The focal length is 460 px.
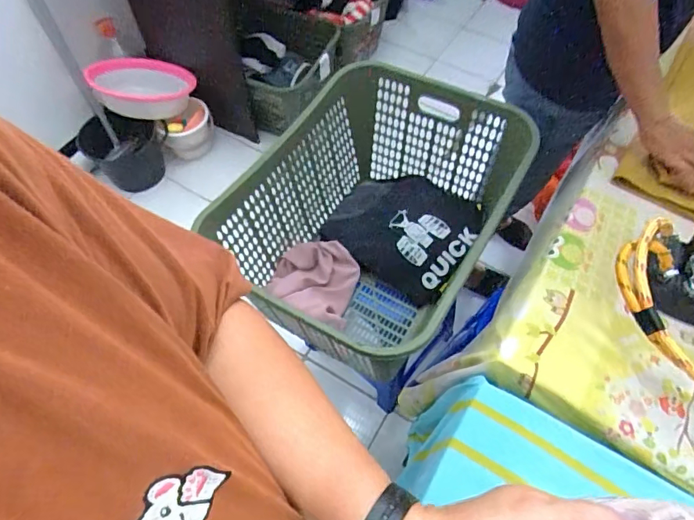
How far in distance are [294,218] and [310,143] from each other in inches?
6.47

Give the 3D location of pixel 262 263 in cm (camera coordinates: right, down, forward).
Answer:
(-17.6, 0.8, 95.1)

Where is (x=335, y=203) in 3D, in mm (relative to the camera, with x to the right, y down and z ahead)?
(-28, -137, 1117)

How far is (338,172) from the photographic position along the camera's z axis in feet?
3.554

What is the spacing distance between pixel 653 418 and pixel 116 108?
5.819ft

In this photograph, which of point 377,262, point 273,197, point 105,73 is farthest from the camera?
point 105,73

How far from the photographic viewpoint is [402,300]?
0.985m

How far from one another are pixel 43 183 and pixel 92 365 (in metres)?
0.075

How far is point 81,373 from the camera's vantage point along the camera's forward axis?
166mm

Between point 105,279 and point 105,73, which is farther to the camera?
point 105,73

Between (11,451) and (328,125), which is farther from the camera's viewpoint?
(328,125)

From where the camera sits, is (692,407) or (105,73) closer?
(692,407)

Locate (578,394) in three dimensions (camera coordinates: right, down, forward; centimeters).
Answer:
(29.1, 16.9, 57.5)

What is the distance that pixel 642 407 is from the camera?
56.5cm

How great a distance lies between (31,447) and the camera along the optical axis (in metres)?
0.148

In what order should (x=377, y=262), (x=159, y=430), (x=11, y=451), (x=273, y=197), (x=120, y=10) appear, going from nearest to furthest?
(x=11, y=451), (x=159, y=430), (x=273, y=197), (x=377, y=262), (x=120, y=10)

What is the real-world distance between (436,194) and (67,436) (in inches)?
38.95

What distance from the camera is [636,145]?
75.4 centimetres

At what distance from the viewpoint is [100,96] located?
63.51 inches

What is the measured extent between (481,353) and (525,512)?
43.0 centimetres

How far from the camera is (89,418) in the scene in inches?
6.41

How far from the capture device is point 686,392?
1.891ft

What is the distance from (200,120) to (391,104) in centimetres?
101.8
